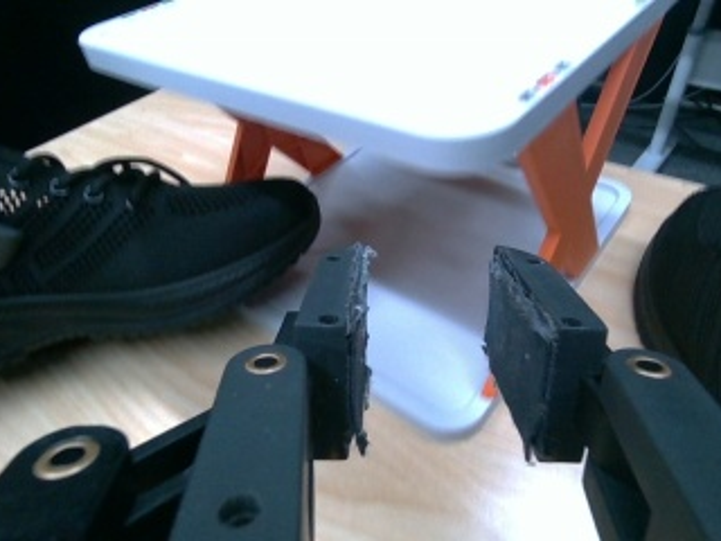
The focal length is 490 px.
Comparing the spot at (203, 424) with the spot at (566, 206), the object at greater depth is the spot at (566, 206).
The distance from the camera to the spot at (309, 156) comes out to 0.417 m.
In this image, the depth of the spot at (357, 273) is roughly 0.101 m.
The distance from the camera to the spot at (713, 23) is 1.266 m.
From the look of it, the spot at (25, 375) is 0.325 m from the camera.
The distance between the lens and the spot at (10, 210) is 0.234 m.
